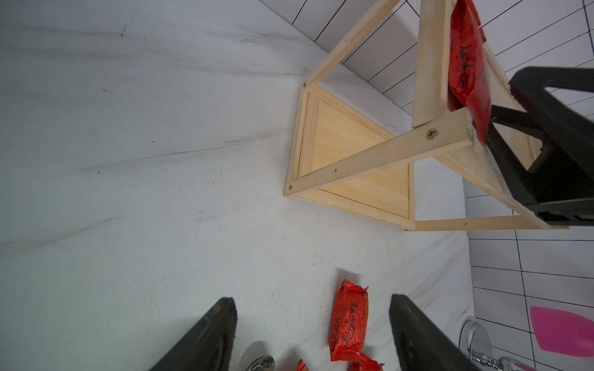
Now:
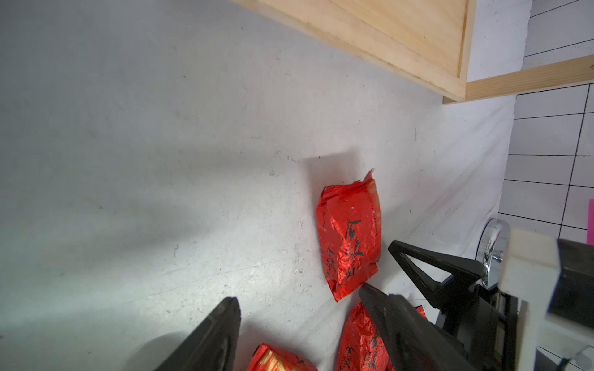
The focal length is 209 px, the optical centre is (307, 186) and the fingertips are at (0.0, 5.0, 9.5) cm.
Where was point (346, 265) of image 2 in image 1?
[344, 330]
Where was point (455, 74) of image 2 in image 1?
[407, 217]
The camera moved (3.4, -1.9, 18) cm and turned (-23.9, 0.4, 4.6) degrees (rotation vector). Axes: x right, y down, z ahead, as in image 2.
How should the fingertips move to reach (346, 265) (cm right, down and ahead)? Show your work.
Match in image 1: (344, 330)
Lens distortion: small, but non-square pixels can throw off triangulation
Estimated depth: about 15.9 cm
Right of the camera: about 3.0 cm
Down from the camera: about 5.7 cm
From the fingertips = (right, down, depth) - fingertips = (3.0, 5.7, 15.9) - (0.0, 5.0, 9.5) = (3.0, 0.7, 6.4) cm
Would the fingertips close on that exact spot? no
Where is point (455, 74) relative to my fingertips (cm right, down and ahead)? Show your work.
Match in image 1: (407, 217)
Lens distortion: small
With the camera's turn undone = (407, 217) rotated by (23.9, -0.4, -4.6) degrees = (407, 120)
Shift in x = 407 - 455 = -48 px
Pixels from centre = 407 - 307 = 100 px
Depth = (focal length * move right - pixels from centre * move ahead) / shift = (209 * 3.4 - 100 * 18) / (-48) = (710.6 - 1800) / (-48) = -1089.4 / (-48) = 22.7 cm
Right of the camera: about 16.1 cm
Down from the camera: about -11.4 cm
From the fingertips = (right, down, depth) - fingertips = (16.1, -11.4, 22.7) - (0.0, 5.0, 9.5) = (16.1, -16.4, 13.2) cm
Would the fingertips close on that exact spot? no
